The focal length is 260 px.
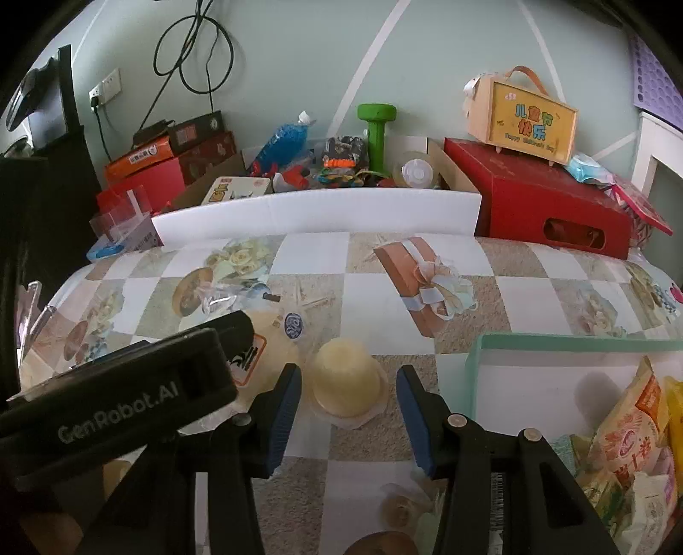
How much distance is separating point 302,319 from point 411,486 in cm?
12.4

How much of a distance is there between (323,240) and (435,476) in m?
0.206

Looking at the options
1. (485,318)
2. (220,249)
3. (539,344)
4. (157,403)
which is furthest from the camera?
(220,249)

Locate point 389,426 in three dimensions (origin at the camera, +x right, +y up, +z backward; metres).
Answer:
(0.023, -0.067, -0.127)

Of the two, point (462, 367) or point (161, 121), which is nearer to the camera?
point (462, 367)

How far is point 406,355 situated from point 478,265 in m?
0.106

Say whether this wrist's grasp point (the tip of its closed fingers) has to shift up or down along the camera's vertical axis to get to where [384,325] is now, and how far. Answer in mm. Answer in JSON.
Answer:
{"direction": "up", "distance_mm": 21}

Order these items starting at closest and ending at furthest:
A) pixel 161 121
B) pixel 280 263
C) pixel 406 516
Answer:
pixel 406 516 < pixel 280 263 < pixel 161 121

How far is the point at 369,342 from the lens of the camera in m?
0.163

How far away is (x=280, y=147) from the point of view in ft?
1.358

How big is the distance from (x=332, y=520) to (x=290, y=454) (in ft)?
0.138

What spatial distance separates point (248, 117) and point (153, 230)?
0.308 metres

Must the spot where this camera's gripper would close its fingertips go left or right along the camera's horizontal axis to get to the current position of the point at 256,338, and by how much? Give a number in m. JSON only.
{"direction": "left", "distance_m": 0.046}

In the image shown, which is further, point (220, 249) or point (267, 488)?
point (220, 249)

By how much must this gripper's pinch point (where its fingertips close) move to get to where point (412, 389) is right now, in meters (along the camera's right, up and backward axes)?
(0.024, 0.003, 0.037)

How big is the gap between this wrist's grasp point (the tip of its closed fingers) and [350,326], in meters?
0.046

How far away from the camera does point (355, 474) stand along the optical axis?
110 mm

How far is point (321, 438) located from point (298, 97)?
1.842ft

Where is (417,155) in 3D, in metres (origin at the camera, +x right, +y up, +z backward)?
(0.102, 0.207, -0.322)

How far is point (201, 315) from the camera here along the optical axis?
7.24 inches

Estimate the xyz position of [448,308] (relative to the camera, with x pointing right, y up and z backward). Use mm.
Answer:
(71, -5, -174)

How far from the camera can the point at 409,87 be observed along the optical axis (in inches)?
14.57

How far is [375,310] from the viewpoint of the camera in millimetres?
178

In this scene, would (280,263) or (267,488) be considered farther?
(280,263)

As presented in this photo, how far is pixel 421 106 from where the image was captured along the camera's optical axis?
15.56 inches

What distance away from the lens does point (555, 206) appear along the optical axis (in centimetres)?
25.8

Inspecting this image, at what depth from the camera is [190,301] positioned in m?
0.193
